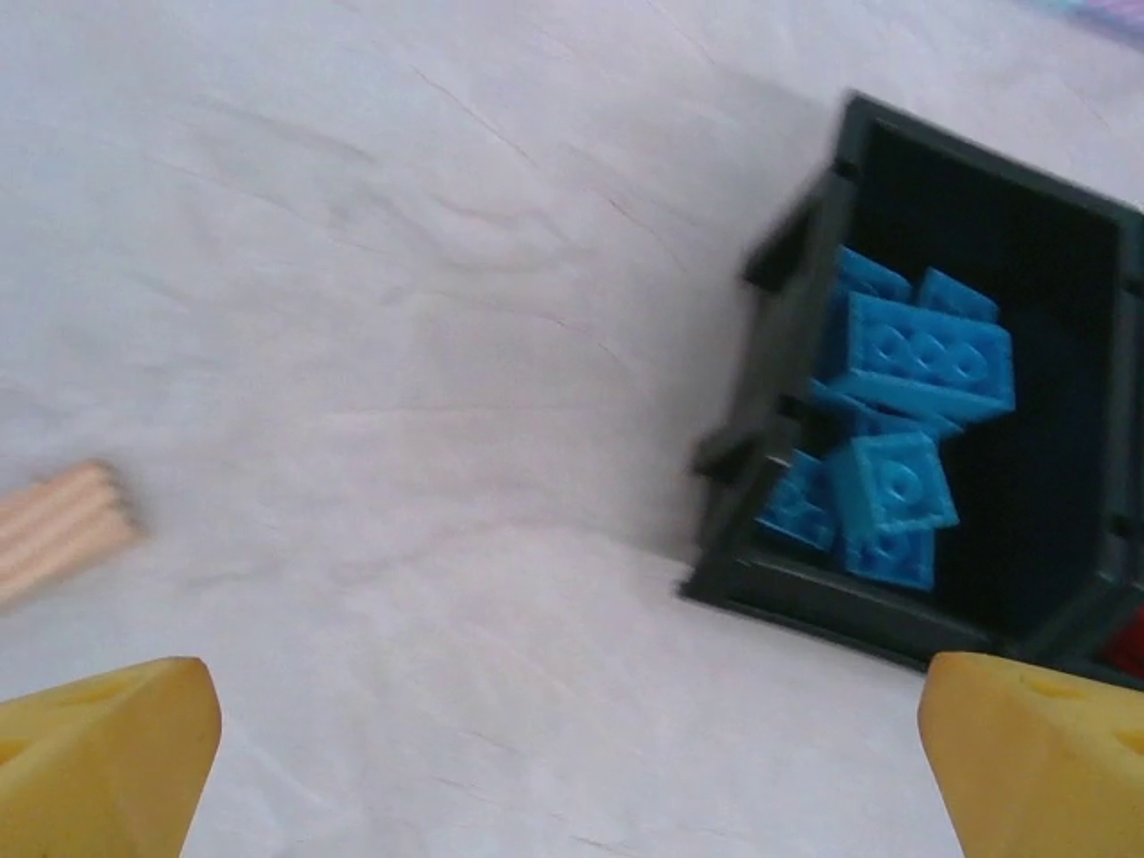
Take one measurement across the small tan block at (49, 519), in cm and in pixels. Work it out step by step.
Real size ≈ 3.1 cm
Opposite edges: (32, 484), (73, 570)
Size in pixels = sqrt((73 - 32)^2 + (570 - 484)^2) = 95 px
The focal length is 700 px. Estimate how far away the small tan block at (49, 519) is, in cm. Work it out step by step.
Distance = focal length * real size / size in pixels = 700 * 3.1 / 95 = 22.8 cm
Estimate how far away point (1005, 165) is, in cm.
25.0
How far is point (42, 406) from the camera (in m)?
0.246
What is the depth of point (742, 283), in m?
0.309
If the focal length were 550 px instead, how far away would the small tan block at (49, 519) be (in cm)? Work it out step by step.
Distance = focal length * real size / size in pixels = 550 * 3.1 / 95 = 17.9 cm
